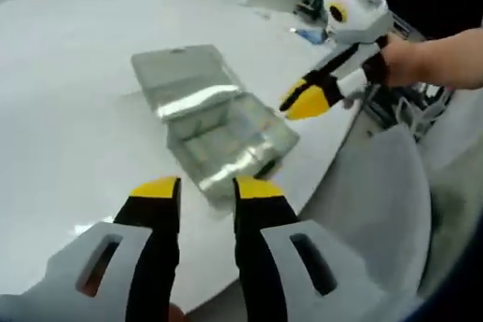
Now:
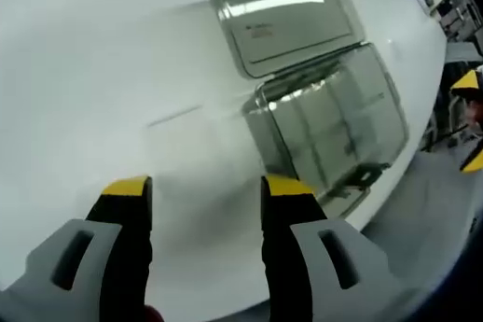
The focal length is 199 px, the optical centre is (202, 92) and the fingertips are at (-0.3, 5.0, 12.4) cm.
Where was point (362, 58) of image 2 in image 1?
[245, 102]
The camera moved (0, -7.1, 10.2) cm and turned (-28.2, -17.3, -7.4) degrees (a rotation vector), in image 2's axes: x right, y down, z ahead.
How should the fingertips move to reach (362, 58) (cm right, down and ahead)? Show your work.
In image 1: (245, 102)
Lens distortion: too large to triangulate
Estimated depth ≈ 16.4 cm
Right of the camera ≈ 17.6 cm
Down from the camera ≈ -3.7 cm
From the fingertips = (right, down, depth) − fingertips = (17.6, -3.7, 16.4) − (-0.3, 5.0, 12.4) = (17.9, -8.7, 4.0) cm
Between the fingers? no
